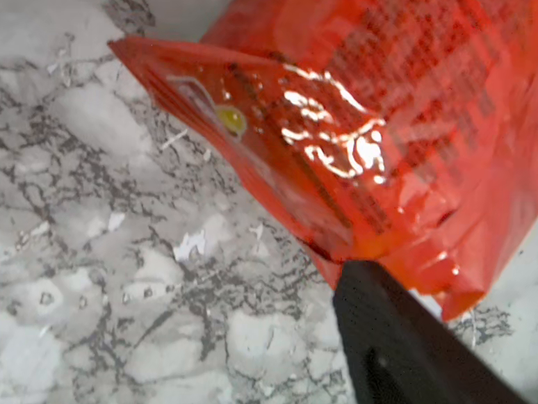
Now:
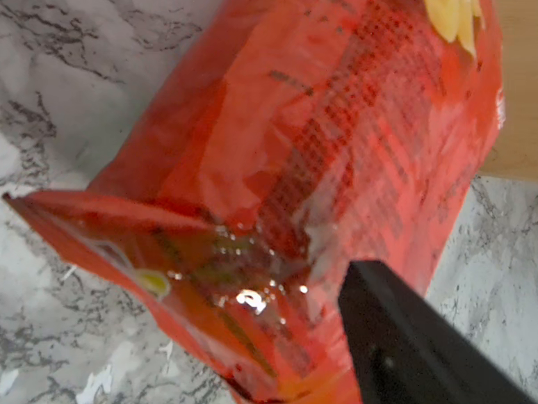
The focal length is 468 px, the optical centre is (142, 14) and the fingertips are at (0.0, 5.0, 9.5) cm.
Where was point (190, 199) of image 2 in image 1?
[265, 47]
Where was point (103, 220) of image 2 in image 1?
[186, 57]
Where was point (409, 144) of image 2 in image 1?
[503, 24]
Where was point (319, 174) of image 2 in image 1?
[394, 36]
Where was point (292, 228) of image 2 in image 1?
[364, 81]
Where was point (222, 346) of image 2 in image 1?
[297, 190]
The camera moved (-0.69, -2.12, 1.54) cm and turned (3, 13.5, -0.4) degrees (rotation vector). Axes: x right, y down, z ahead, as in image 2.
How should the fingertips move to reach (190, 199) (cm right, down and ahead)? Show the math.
Same point in image 1: (265, 47)
Lens distortion: small
With the camera's turn undone = (265, 47) rotated by (-3, -13.5, 0.4) degrees = (152, 71)
Disparity in y = 71 - 199 = -128 px
Pixels from centre = 71 - 14 = 57 px
Depth = (focal length * move down - pixels from centre * move ahead) / disparity = (468 * (-2.12) - 57 * 1.54) / (-128) = (-992.16 - 87.78) / (-128) = -1079.94 / (-128) = 8.4 cm
Right of the camera: about 0.9 cm
Down from the camera: about 3.1 cm
Offset = (right, down, depth) - fingertips = (0.9, 3.1, 8.4) - (0.0, 5.0, 9.5) = (0.9, -1.9, -1.1) cm
If I closed now, would that point be between the fingertips? no
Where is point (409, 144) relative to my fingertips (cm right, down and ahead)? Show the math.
Same point in image 1: (503, 24)
Lens distortion: small
With the camera's turn undone = (503, 24) rotated by (-3, -13.5, 0.4) degrees = (352, 48)
Disparity in y = 48 - 144 = -96 px
Pixels from centre = 48 - 14 = 34 px
Depth = (focal length * move down - pixels from centre * move ahead) / disparity = (468 * (-2.12) - 34 * 1.54) / (-96) = (-992.16 - 52.36) / (-96) = -1044.52 / (-96) = 10.9 cm
Right of the camera: about 6.3 cm
Down from the camera: about 2.8 cm
Offset = (right, down, depth) - fingertips = (6.3, 2.8, 10.9) - (0.0, 5.0, 9.5) = (6.3, -2.2, 1.4) cm
If I closed now, would that point be between the fingertips? no
